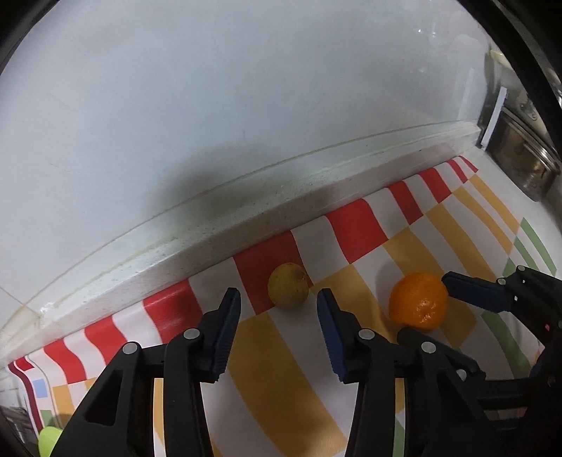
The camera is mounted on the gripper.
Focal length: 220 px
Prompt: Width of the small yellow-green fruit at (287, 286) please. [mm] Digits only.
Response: 24

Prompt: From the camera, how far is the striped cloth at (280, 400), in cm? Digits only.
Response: 10.2

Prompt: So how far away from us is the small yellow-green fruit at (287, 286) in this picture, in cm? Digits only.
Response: 12.5

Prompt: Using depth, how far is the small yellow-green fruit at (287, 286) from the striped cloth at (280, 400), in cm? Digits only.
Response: 7.2

